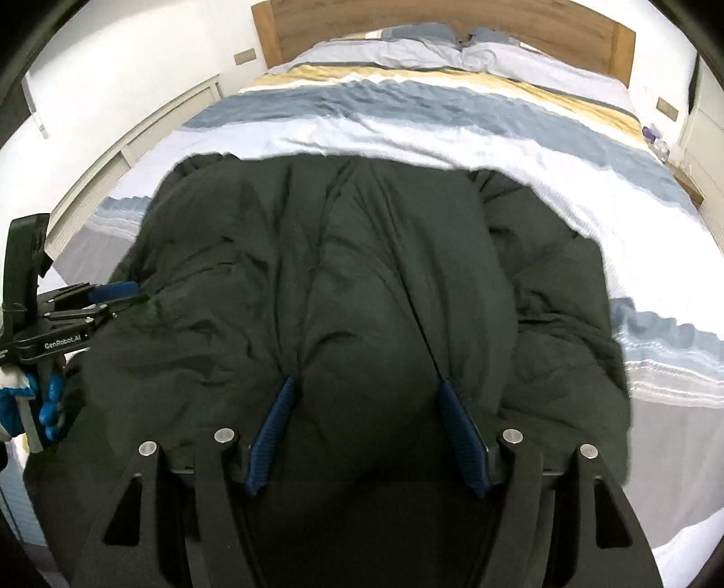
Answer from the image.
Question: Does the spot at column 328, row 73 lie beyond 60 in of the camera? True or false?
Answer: false

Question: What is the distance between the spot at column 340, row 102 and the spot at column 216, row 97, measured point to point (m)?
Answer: 1.519

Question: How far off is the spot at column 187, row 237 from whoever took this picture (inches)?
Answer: 6.4

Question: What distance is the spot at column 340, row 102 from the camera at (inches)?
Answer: 20.2

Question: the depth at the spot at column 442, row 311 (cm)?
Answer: 12.6

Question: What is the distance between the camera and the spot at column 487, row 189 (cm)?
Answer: 21.1

